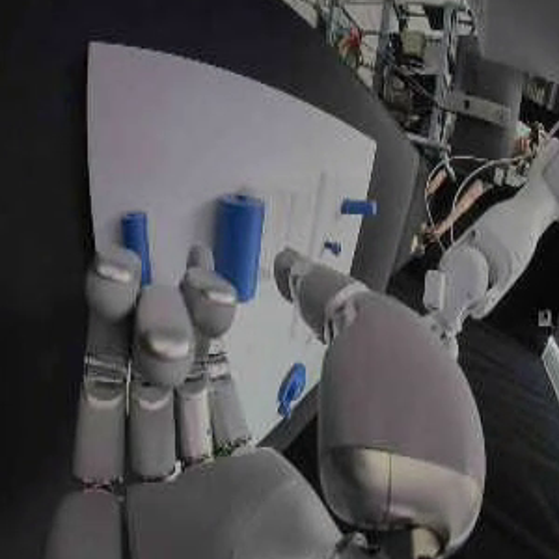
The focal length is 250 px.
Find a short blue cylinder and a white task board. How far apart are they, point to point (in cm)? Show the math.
Short blue cylinder: pixel (241, 218), depth ~ 16.2 cm
White task board: pixel (168, 138), depth ~ 12.7 cm
Difference across the image ~ 5.1 cm
Depth difference = 16.2 - 12.7 = 3.5 cm
Distance = sqrt(difference across the image**2 + depth difference**2) = sqrt(5.1**2 + 3.5**2) = 6.2 cm
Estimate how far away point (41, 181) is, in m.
0.092
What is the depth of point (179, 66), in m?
0.112
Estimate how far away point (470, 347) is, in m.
1.684
